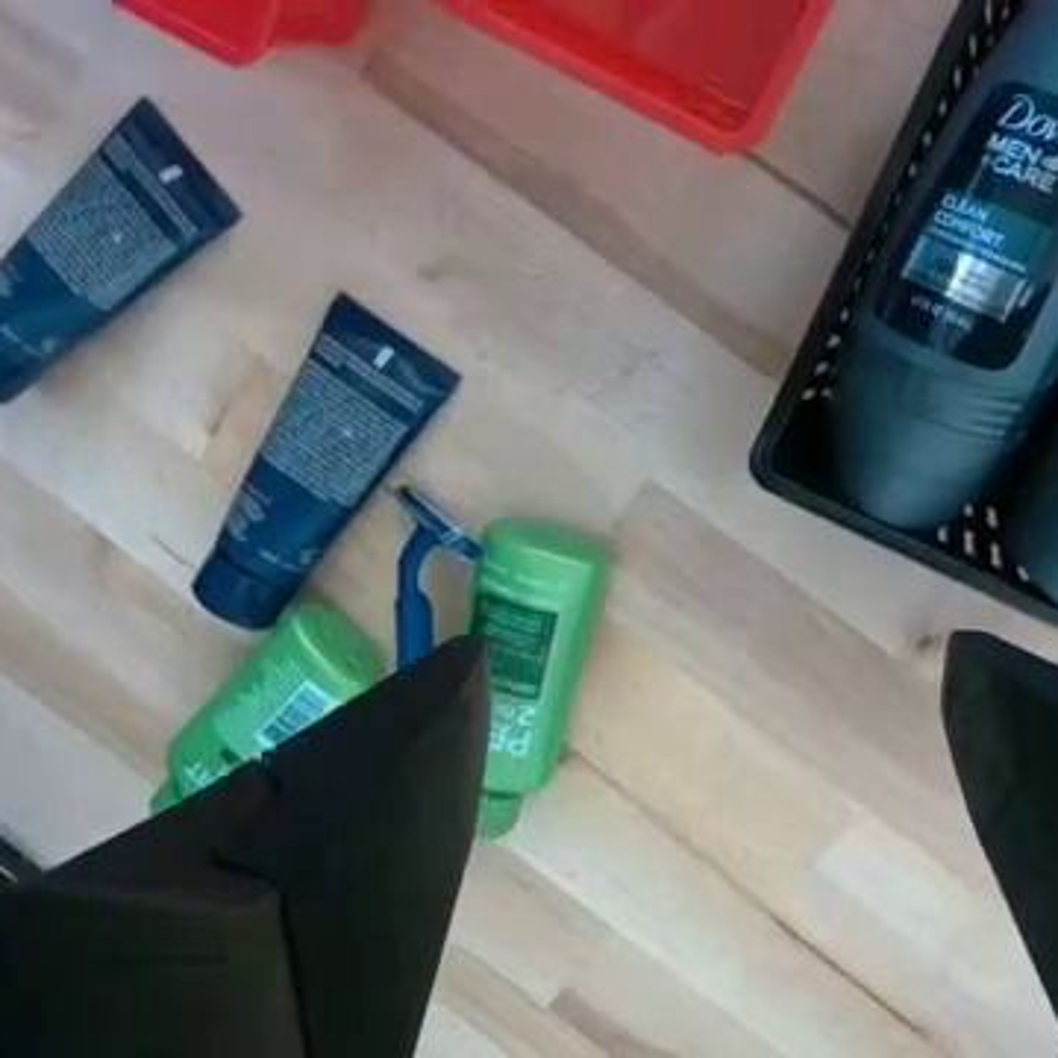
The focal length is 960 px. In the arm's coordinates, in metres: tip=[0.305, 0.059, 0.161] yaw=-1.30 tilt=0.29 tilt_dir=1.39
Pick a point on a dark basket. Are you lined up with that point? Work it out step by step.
Dark basket: pixel (877, 495)
Where the gripper would land: (829, 491)
Error right in the picture ~ 0.011 m
Error up in the picture ~ 0.000 m
Picture right, in the arm's axes = (cos(yaw), sin(yaw)) = (cos(-1.30), sin(-1.30)) = (0.267, -0.964)
Picture up, in the arm's axes = (-sin(yaw), cos(yaw)) = (0.964, 0.267)
Move = error right * picture right + error up * picture up = 0.011 * (0.267, -0.964) + 0.000 * (0.964, 0.267) = (0.003, -0.011) m
Target = tip + move = (0.305, 0.059) + (0.003, -0.011) = (0.308, 0.048) m
Length of the move = sqrt(0.003**2 + (-0.011)**2) = 0.011 m
Lined up (within 0.02 m)? 0.011 < 0.02, so yes
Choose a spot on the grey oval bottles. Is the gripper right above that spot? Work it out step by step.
Grey oval bottles: pixel (1006, 251)
Where the gripper would land: (829, 491)
Error right in the picture ~ 0.033 m
Error up in the picture ~ 0.052 m
Picture right, in the arm's axes = (cos(yaw), sin(yaw)) = (cos(-1.30), sin(-1.30)) = (0.267, -0.964)
Picture up, in the arm's axes = (-sin(yaw), cos(yaw)) = (0.964, 0.267)
Move = error right * picture right + error up * picture up = 0.033 * (0.267, -0.964) + 0.052 * (0.964, 0.267) = (0.059, -0.018) m
Target = tip + move = (0.305, 0.059) + (0.059, -0.018) = (0.364, 0.041) m
Length of the move = sqrt(0.059**2 + (-0.018)**2) = 0.062 m
Lined up (within 0.02 m)? 0.062 >= 0.02, so no
